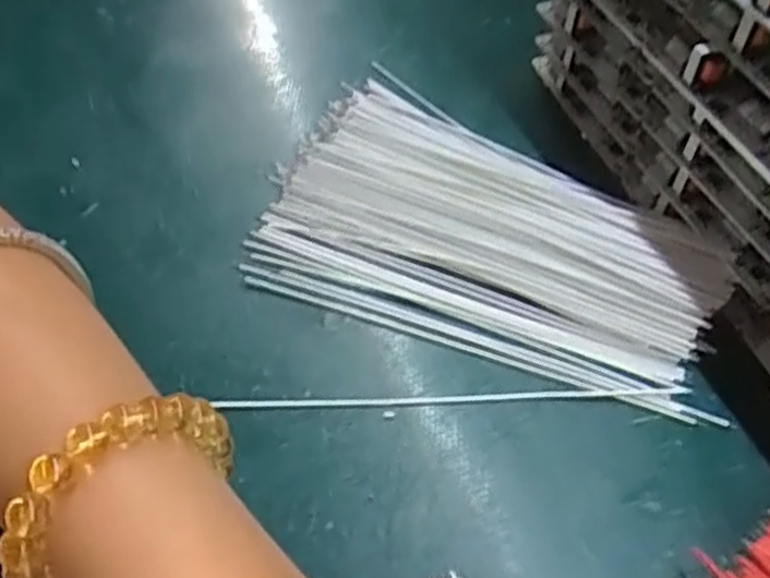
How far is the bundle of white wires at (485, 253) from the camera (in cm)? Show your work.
Edge pixels: (285, 172), (686, 363)
Real span ≈ 14.8 cm
Span in the image = √((686 - 285)² + (363 - 172)²) = 444 px
Focal length ≈ 820 px
Depth = focal length · real span / span in the image = 820 · 14.8 / 444 = 27.3 cm
